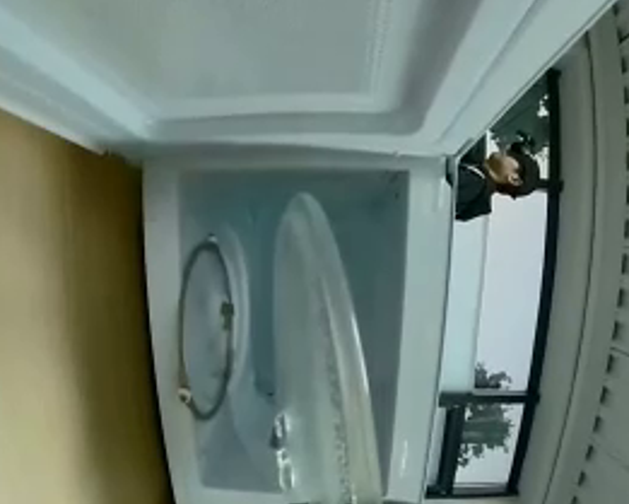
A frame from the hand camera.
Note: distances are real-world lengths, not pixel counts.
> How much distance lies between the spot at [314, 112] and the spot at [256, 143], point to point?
Around 4.4 cm.
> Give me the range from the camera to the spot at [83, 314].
Around 21.7 cm.
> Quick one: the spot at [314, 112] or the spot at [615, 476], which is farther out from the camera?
The spot at [615, 476].
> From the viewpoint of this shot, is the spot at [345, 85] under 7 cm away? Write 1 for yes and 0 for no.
0
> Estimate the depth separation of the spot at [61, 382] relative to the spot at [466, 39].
Around 7.2 cm.
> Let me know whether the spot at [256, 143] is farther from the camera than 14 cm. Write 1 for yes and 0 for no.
1
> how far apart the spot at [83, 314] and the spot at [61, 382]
Around 4.8 cm.
